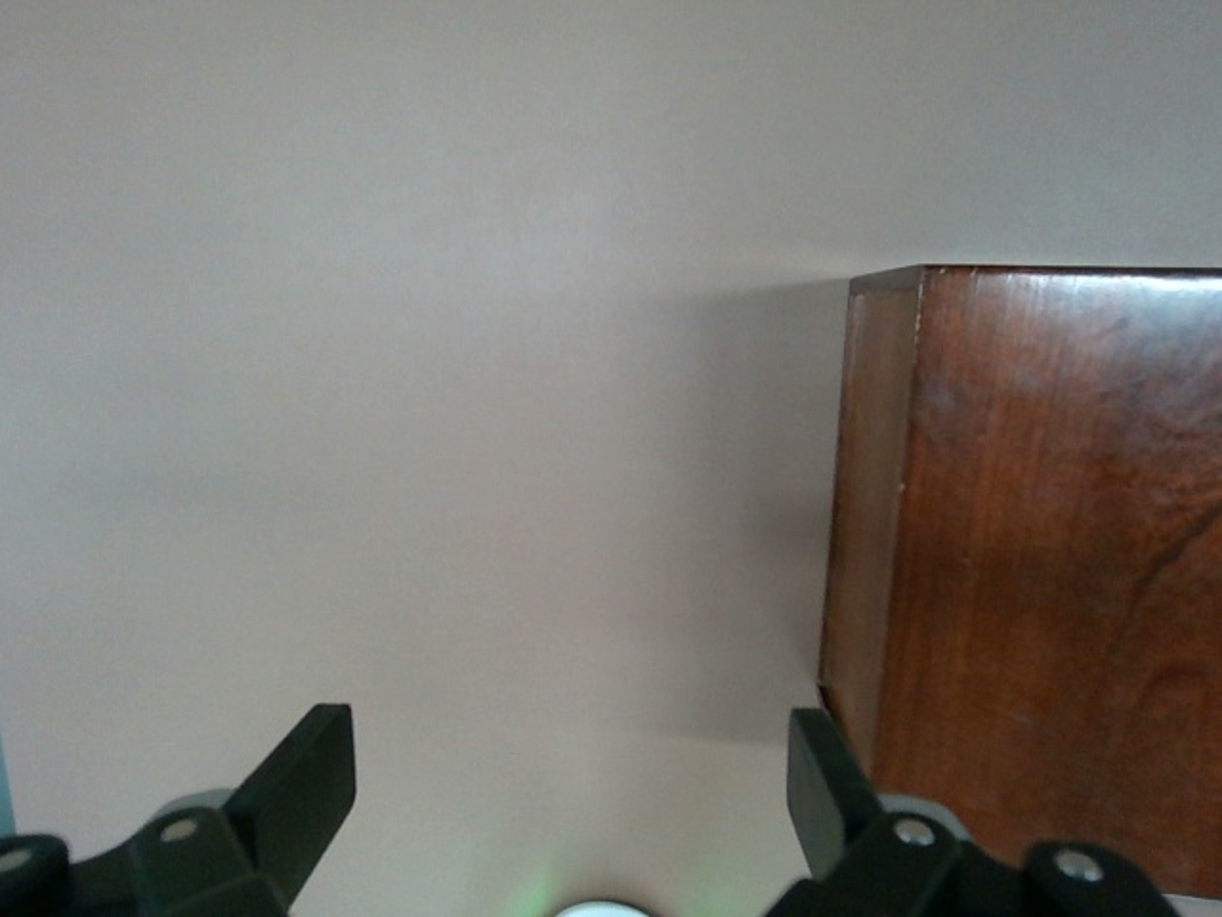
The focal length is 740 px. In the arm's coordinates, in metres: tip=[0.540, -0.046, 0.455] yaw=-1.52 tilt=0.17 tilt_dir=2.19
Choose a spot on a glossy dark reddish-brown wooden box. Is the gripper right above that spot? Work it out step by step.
Glossy dark reddish-brown wooden box: pixel (1024, 610)
Where the gripper would land: (683, 442)
Error right in the picture: about 0.193 m
Error up in the picture: about -0.059 m
Picture right, in the arm's axes = (cos(yaw), sin(yaw)) = (cos(-1.52), sin(-1.52)) = (0.051, -0.999)
Picture up, in the arm's axes = (-sin(yaw), cos(yaw)) = (0.999, 0.051)
Move = error right * picture right + error up * picture up = 0.193 * (0.051, -0.999) + (-0.059) * (0.999, 0.051) = (-0.049, -0.196) m
Goal = tip + move = (0.540, -0.046) + (-0.049, -0.196) = (0.491, -0.242) m
Distance to move = sqrt((-0.049)^2 + (-0.196)^2) = 0.202 m
Lined up (within 0.02 m)? 0.202 >= 0.02, so no
